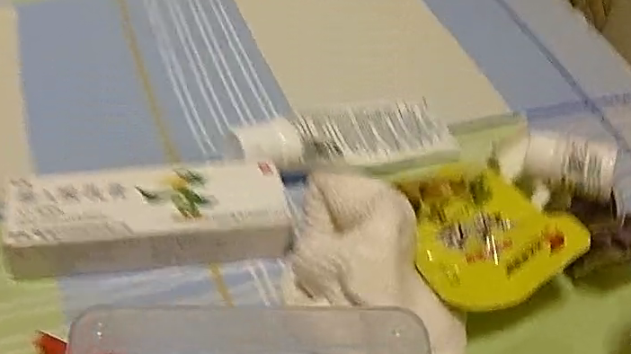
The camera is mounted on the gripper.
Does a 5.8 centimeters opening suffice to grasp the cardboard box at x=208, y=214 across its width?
Yes
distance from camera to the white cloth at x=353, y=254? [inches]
9.6 inches
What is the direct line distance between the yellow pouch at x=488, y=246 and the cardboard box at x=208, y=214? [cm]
12.4 centimeters
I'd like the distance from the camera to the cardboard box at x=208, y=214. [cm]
28.1 centimeters
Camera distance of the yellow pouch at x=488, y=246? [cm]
28.6 centimeters
